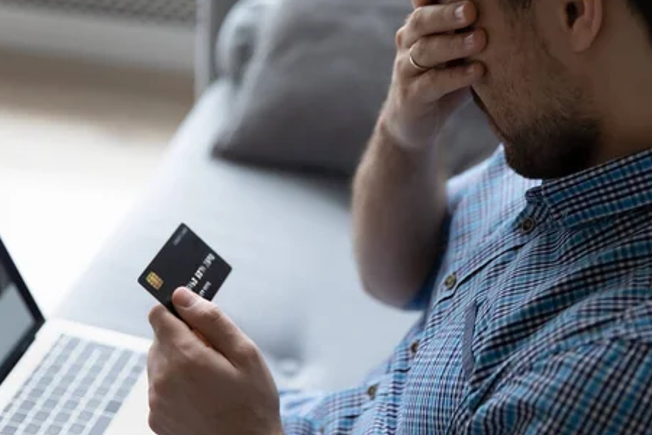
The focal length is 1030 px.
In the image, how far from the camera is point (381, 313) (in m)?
1.56

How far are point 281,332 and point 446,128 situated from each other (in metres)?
0.43

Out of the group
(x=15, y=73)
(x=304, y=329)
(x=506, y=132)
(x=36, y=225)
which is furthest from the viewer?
(x=15, y=73)

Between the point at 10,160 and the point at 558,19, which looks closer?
the point at 558,19

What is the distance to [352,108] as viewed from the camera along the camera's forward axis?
1.69 metres

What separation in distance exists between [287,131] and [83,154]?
3.37 feet

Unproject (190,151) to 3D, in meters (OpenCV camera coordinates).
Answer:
(-0.24, -0.12, 1.81)

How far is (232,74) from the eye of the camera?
1.98m

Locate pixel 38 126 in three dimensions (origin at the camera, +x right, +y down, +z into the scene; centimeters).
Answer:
(-74, -23, 268)

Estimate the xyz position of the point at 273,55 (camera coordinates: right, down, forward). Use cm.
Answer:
(-9, -27, 174)

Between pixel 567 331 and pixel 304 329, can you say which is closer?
pixel 567 331

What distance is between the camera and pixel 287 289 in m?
1.57

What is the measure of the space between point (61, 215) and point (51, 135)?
1.07ft

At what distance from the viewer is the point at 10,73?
9.45ft

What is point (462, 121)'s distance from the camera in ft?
5.40

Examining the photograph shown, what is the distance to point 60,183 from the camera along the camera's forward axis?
251cm

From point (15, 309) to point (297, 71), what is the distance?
2.11 ft

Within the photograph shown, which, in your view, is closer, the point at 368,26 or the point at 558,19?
the point at 558,19

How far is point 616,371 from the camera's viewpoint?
78 cm

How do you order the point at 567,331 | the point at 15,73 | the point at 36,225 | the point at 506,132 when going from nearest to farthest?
the point at 567,331 → the point at 506,132 → the point at 36,225 → the point at 15,73

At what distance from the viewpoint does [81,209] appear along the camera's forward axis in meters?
2.44

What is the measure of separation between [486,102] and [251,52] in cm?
100

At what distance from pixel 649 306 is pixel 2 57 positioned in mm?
2502
